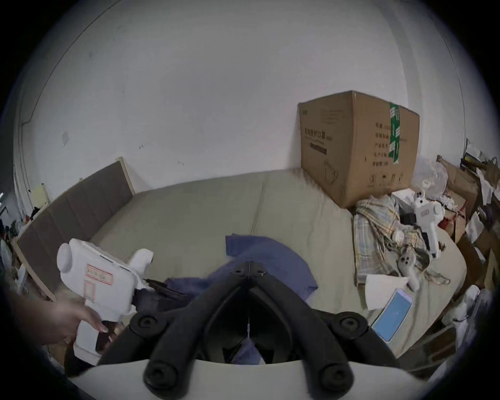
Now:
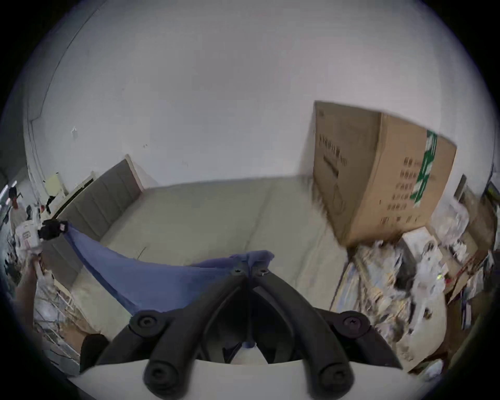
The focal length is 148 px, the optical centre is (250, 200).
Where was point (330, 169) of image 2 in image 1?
[318, 150]
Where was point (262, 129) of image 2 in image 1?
[254, 128]
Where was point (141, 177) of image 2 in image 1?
[133, 181]
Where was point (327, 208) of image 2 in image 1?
[320, 187]
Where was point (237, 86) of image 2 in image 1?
[232, 91]
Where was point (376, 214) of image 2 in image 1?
[365, 172]
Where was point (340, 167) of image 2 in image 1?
[327, 144]
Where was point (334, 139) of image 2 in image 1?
[318, 126]
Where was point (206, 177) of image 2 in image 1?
[201, 177]
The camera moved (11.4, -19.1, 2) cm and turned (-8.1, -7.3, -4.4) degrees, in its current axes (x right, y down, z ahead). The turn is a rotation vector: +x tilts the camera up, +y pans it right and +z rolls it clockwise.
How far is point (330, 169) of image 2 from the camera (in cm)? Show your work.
Match in image 1: (318, 150)
Lens distortion: too large to triangulate
Estimated depth ≈ 63.7 cm
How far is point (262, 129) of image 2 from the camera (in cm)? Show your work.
Match in image 1: (254, 128)
Lens distortion: too large to triangulate
Estimated depth ≈ 83.9 cm
